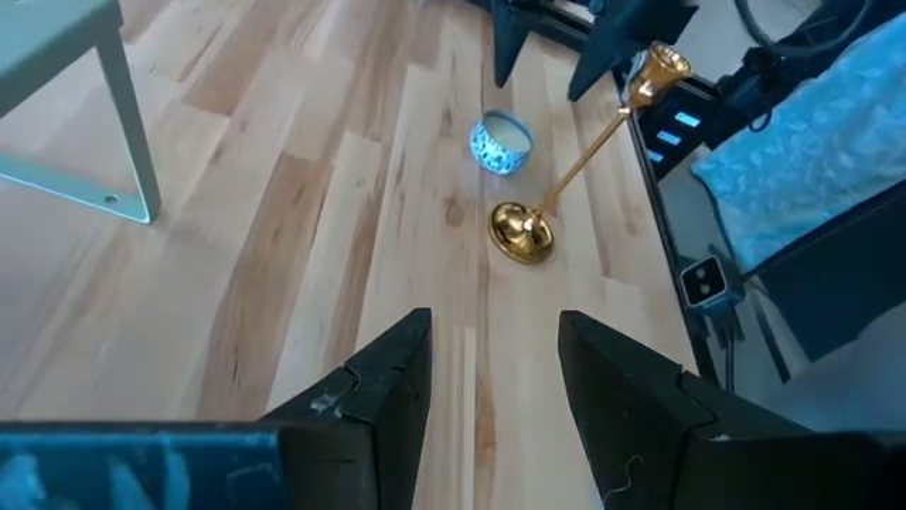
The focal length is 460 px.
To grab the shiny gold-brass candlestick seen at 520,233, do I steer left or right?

right

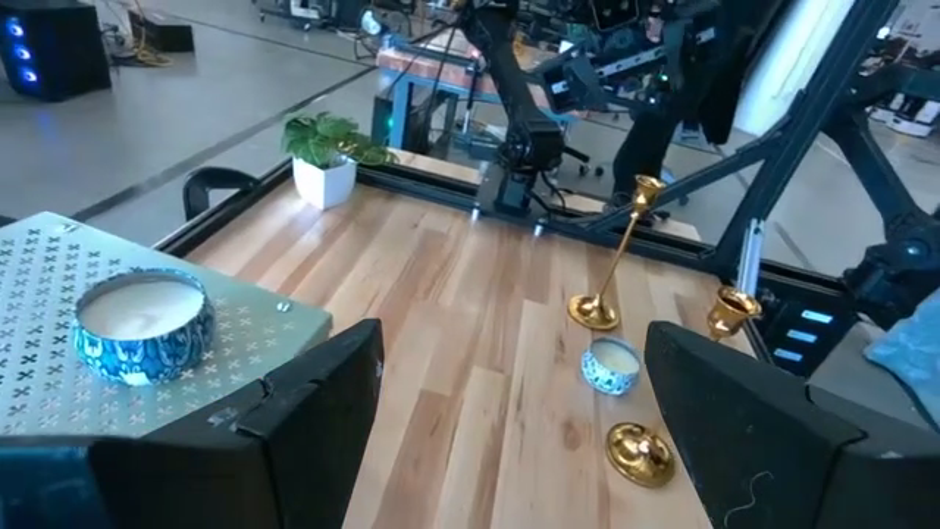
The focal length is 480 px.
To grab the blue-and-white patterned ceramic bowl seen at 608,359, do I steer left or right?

right

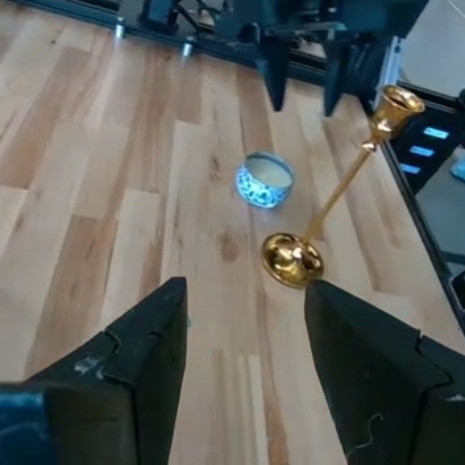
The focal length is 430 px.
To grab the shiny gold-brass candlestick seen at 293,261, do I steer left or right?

right

